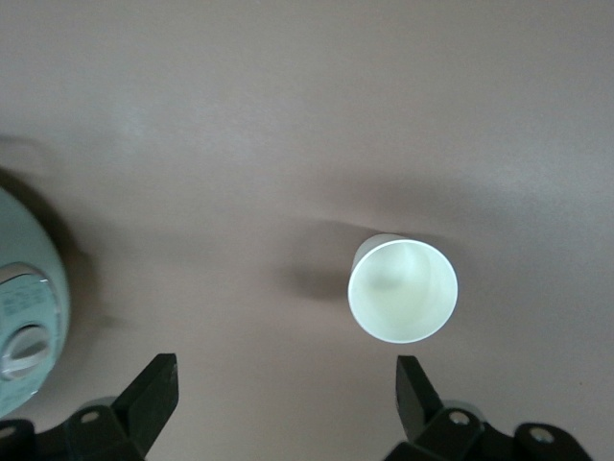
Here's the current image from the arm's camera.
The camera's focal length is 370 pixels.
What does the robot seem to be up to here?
Possibly reaching for a cup

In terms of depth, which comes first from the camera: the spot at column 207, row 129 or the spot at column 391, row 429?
spot at column 207, row 129

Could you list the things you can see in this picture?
A white cup, part of a pale blue-green object with a knob, and two black gripper fingers over a plain greyish surface.

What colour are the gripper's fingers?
Black

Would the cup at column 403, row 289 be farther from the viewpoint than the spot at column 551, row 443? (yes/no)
Yes.

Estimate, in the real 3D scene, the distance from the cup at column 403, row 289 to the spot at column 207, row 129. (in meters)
0.229

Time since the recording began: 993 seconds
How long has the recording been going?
993 seconds

